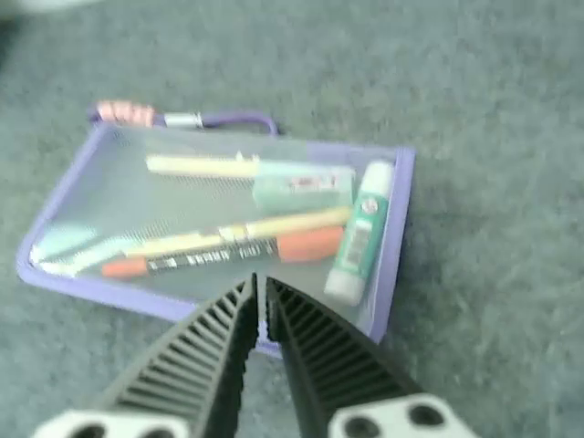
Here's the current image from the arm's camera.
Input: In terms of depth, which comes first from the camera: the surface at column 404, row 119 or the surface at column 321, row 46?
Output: surface at column 404, row 119
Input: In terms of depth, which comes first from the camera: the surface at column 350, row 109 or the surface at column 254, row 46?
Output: surface at column 350, row 109
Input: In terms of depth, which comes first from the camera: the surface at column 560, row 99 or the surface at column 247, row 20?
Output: surface at column 560, row 99
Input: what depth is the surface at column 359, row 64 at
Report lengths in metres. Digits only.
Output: 0.320
